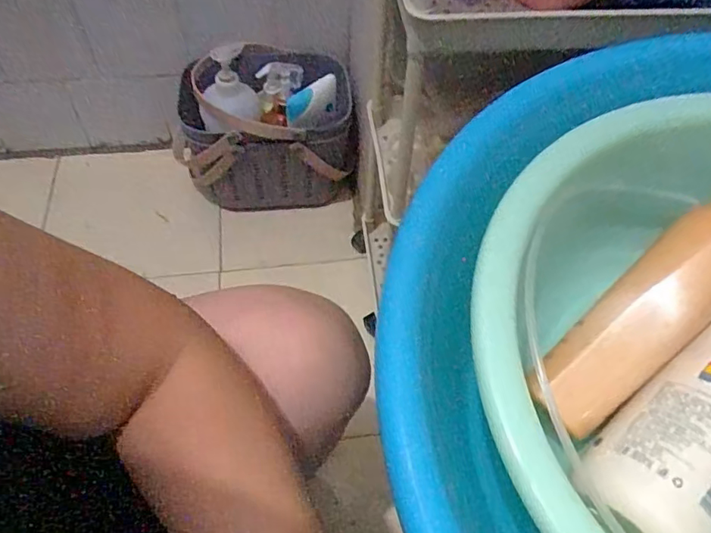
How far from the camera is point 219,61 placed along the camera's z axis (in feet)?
2.640

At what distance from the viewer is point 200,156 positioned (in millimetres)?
869

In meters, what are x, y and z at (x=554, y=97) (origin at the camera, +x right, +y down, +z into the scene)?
(0.131, -0.111, 0.348)

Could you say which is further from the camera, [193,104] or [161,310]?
[193,104]

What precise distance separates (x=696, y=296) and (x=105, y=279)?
1.149 feet

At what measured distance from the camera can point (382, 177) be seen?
0.670 meters

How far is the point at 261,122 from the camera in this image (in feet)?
2.553

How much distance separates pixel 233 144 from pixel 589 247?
0.591m

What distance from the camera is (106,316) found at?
289 mm

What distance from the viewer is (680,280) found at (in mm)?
324

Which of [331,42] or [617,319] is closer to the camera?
[617,319]

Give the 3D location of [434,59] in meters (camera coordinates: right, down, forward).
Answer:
(0.065, -0.172, 0.439)

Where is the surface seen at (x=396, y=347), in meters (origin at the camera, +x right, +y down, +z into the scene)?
(0.026, 0.052, 0.336)

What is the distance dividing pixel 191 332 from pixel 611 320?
259 millimetres

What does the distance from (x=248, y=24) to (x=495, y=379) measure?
0.800m

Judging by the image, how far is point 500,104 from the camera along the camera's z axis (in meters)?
0.335

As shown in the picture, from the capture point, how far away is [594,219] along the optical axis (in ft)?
1.273

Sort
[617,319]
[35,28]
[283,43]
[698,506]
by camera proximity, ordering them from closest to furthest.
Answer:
1. [698,506]
2. [617,319]
3. [35,28]
4. [283,43]

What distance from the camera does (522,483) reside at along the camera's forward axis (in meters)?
0.249

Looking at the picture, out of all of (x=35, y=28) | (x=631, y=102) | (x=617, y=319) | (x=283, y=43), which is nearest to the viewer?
(x=617, y=319)

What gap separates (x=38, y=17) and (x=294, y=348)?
2.340 ft

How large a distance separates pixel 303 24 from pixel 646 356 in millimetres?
753
